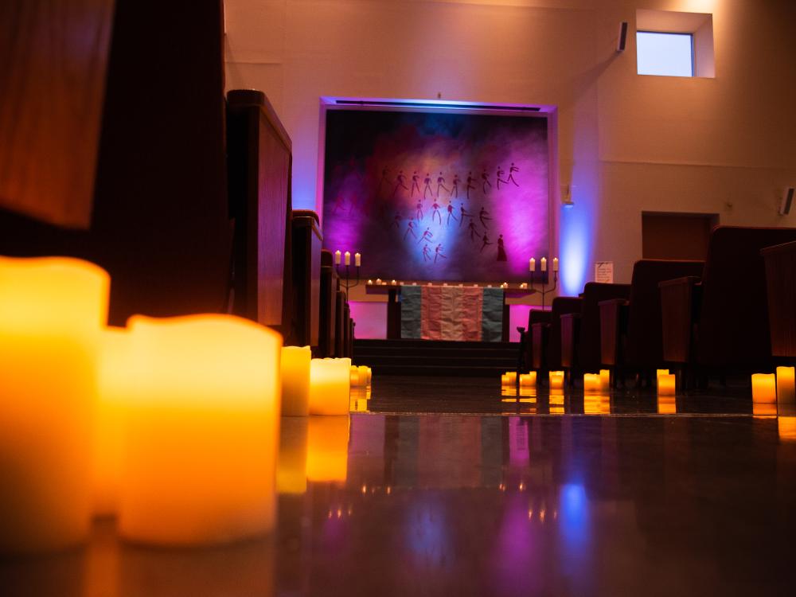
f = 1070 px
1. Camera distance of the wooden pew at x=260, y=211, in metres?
3.334 m
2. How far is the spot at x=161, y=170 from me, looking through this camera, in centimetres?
311.8 cm
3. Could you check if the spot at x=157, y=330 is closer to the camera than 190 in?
yes
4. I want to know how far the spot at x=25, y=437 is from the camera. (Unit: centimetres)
246.4 cm
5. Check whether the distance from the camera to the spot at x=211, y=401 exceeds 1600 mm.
yes
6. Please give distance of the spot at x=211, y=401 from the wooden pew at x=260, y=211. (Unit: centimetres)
99.2 cm
